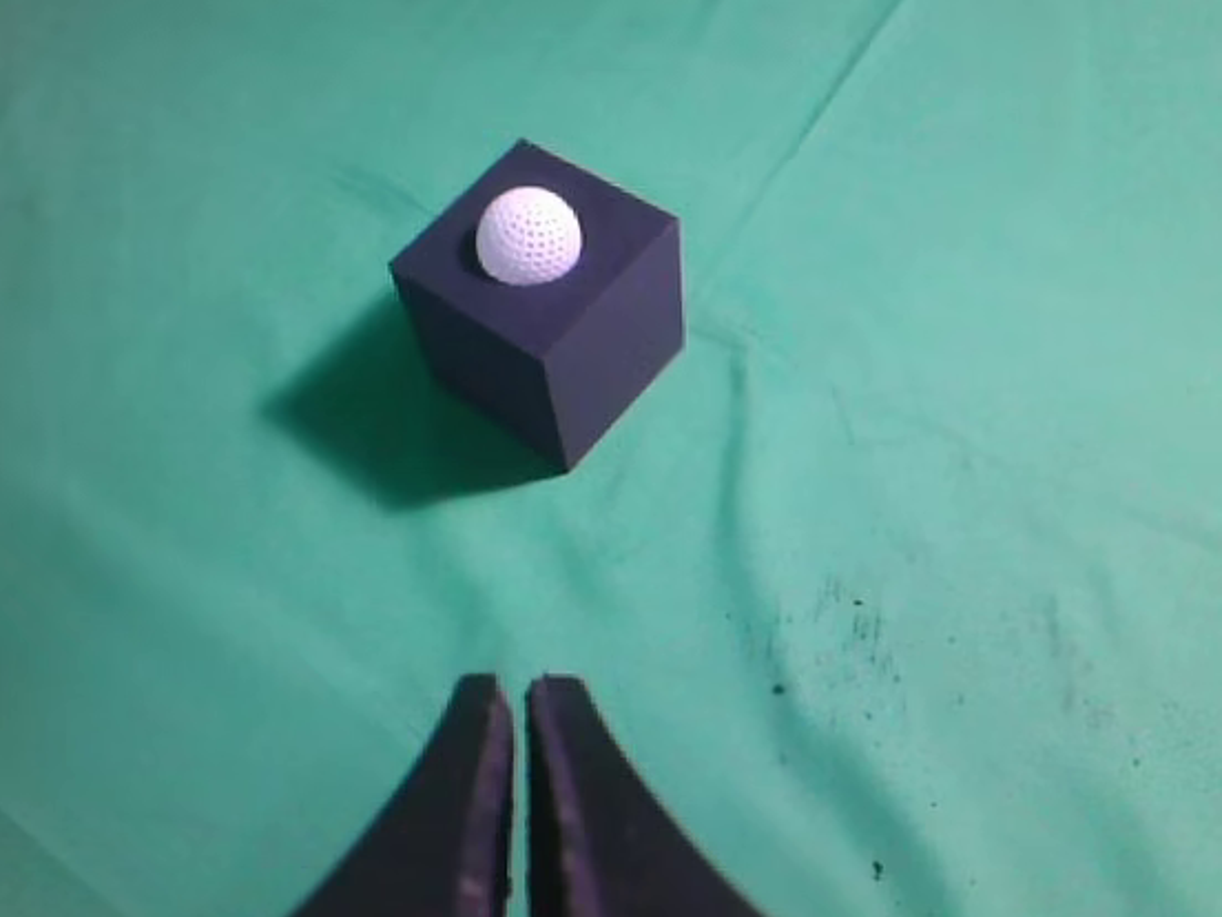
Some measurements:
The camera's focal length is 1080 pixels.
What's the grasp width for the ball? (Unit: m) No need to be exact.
0.04 meters.
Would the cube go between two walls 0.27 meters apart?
Yep.
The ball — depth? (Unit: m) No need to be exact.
0.40 meters.
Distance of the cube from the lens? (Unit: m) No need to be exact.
0.39 meters.
